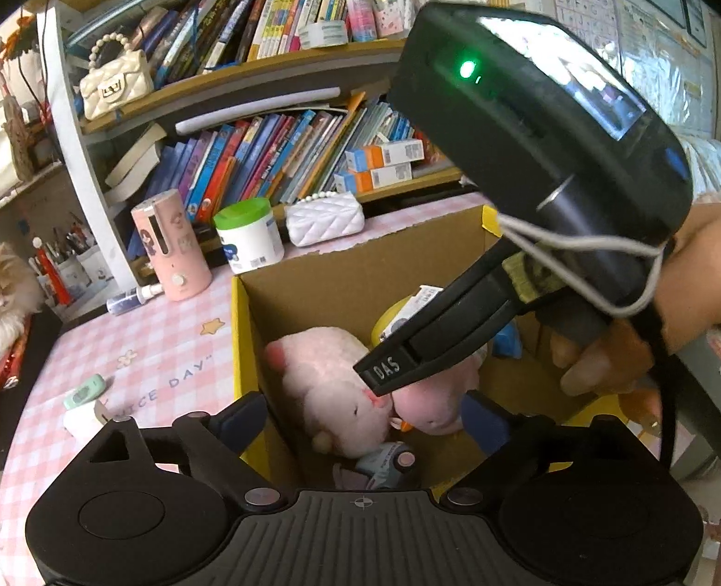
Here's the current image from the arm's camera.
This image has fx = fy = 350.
Q: how far between the small grey toy at <387, 460> and the plush toy at <331, 381>
Measure in inches.
A: Somewhere around 2.5 in.
Q: Quick sanity check: point <300, 318> more than 6.3 in out from the camera?
A: Yes.
Q: What distance separates the small grey toy at <387, 460> from the camera, in inches?
A: Looks like 7.6 in.
